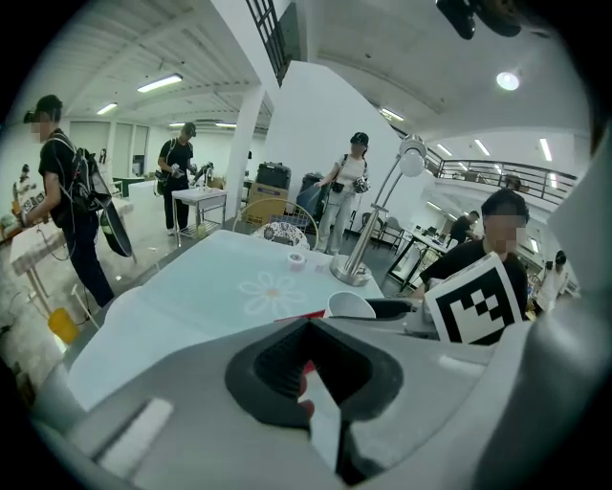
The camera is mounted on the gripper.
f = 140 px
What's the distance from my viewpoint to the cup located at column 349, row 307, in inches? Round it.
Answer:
8 inches.
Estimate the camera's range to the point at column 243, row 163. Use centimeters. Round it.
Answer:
204 centimeters.
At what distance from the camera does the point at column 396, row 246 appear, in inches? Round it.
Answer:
128 inches.
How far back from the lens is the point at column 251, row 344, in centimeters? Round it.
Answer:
6 centimeters.
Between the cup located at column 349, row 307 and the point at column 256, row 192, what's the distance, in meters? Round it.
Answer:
2.32 meters.
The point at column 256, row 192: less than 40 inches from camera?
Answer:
No.
